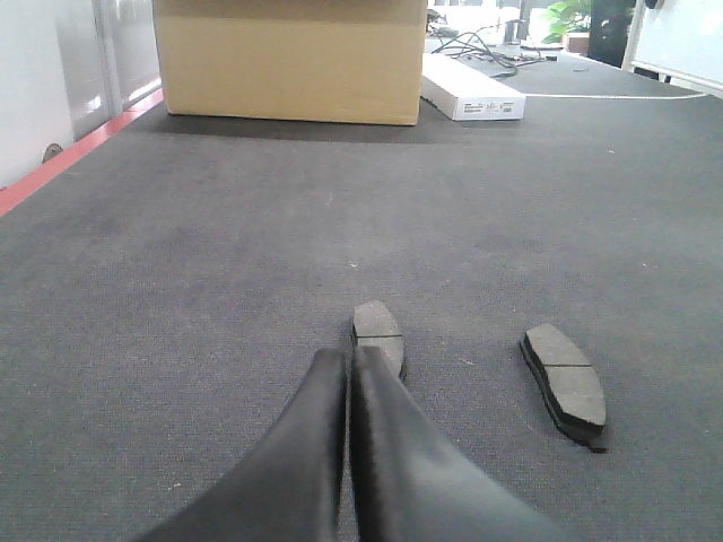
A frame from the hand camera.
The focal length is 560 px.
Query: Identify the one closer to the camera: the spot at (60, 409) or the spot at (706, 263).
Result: the spot at (60, 409)
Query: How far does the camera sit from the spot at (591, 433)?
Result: 32.6 cm
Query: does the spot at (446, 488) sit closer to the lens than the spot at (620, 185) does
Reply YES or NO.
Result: YES
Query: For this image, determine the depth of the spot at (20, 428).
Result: 32.5 cm
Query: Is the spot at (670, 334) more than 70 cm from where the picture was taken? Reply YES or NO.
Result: NO
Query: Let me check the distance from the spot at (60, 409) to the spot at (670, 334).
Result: 43.1 cm
